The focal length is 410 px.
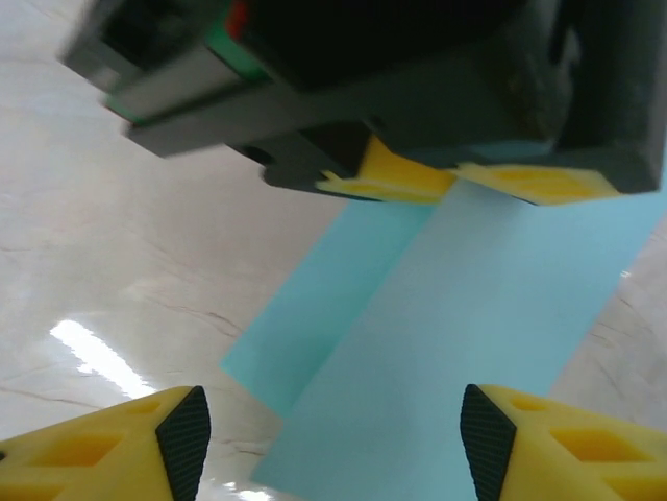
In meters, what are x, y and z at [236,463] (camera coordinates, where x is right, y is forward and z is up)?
(-0.031, 0.135, -0.070)

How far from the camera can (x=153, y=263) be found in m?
0.14

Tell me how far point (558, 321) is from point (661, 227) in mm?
68

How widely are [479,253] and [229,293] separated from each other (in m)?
0.09

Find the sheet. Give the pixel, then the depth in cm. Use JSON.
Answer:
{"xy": [469, 313], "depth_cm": 12.5}

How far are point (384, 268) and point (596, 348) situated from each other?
8.2cm

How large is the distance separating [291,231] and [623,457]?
0.11m

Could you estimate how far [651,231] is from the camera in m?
0.15

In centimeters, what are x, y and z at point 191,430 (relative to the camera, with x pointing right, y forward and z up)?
(-2.8, 8.3, -3.6)

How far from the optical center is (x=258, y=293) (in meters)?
0.14

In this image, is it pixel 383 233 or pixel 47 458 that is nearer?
pixel 47 458

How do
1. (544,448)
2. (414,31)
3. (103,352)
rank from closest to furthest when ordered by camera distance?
1. (414,31)
2. (544,448)
3. (103,352)

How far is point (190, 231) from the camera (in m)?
0.15

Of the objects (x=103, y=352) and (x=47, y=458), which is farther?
(x=103, y=352)

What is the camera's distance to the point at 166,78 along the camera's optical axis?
0.05 metres

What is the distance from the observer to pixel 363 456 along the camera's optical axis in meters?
0.12

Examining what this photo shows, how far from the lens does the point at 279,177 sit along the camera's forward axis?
86 millimetres

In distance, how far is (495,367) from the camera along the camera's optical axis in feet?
0.41
